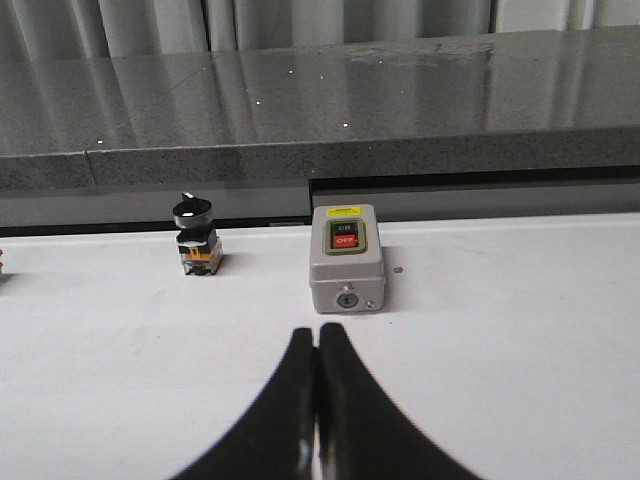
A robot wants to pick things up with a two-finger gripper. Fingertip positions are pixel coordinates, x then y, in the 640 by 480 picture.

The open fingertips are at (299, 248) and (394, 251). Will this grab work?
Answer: Yes

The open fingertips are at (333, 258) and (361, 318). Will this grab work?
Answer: No

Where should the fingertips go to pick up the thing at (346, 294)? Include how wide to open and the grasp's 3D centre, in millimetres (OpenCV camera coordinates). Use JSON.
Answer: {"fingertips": [[300, 262], [392, 258]], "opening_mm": 78, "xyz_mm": [25, 28, 422]}

